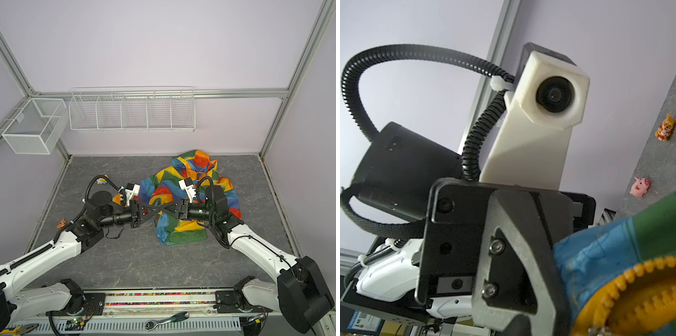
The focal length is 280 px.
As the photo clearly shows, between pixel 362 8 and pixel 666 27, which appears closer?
pixel 666 27

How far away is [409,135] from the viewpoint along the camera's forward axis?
0.240 metres

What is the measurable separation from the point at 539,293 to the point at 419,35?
0.657 meters

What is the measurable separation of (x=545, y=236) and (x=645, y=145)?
0.615 metres

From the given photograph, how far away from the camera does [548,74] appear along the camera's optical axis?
148 millimetres

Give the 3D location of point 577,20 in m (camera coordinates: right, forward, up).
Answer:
(0.151, 0.604, 0.302)

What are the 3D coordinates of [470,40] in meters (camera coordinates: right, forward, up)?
(-0.067, 0.652, 0.249)

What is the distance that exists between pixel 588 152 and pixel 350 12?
0.532m

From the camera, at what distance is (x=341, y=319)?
92.3 centimetres

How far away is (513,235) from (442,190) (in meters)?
0.050

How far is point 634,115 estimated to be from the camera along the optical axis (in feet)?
2.054

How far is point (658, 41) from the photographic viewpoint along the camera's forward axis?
1.899 feet

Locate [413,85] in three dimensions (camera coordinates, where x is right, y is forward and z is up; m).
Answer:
(-0.180, 0.694, 0.161)

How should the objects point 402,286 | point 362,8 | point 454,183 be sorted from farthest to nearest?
1. point 362,8
2. point 402,286
3. point 454,183

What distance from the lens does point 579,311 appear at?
91mm

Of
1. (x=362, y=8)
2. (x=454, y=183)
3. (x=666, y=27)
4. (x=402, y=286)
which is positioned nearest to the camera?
(x=454, y=183)

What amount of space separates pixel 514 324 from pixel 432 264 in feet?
0.288

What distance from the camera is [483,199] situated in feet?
0.526

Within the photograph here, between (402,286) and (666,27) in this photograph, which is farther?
(666,27)

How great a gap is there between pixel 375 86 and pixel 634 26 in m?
0.558

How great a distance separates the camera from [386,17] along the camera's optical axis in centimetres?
66.6

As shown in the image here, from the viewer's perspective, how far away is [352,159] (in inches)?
29.71
